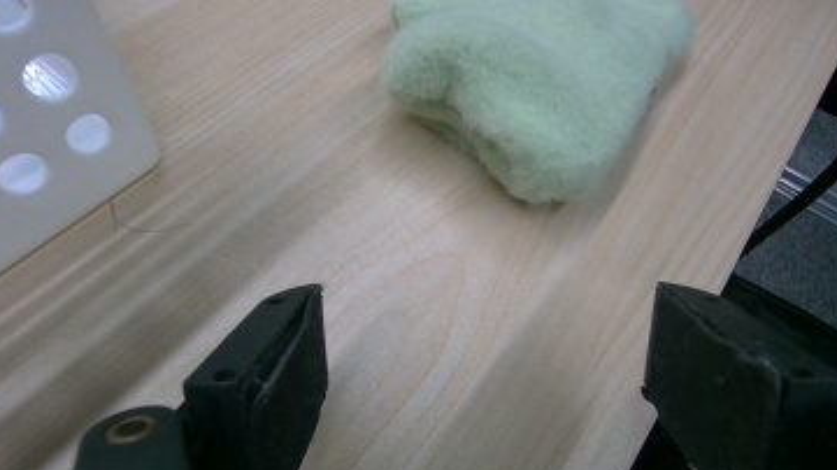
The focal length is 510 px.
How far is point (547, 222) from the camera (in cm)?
14.2
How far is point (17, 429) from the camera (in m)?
0.100
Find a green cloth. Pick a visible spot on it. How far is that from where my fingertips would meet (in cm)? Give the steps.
Where the fingertips would meet: pixel (491, 313), depth ≈ 11.4 cm
Green cloth: pixel (528, 75), depth ≈ 12.9 cm
Ahead = object depth − fingertip depth = 12.9 − 11.4 = 1.5 cm
Right of the fingertips ≈ 1.1 cm
Down from the fingertips ≈ -6.0 cm
Total distance = √(ahead² + right² + down²) = √(1.5² + 1.1² + (-6.0)²) = 6.3 cm
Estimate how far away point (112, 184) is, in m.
0.122
